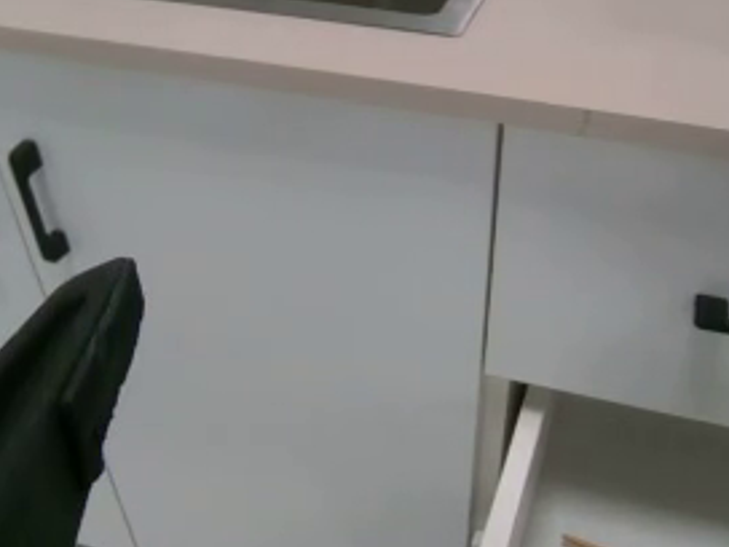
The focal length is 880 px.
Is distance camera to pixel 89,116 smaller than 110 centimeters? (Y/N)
Y
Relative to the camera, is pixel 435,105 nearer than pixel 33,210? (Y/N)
Y
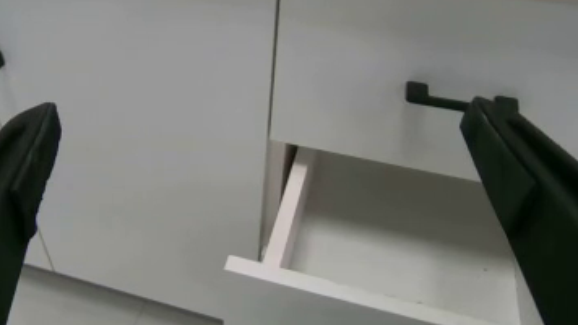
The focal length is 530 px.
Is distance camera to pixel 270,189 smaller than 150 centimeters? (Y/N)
Y
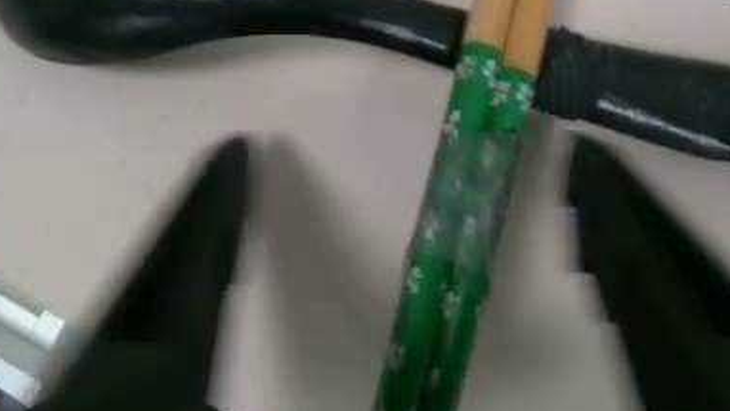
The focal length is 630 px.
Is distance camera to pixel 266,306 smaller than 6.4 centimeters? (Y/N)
N
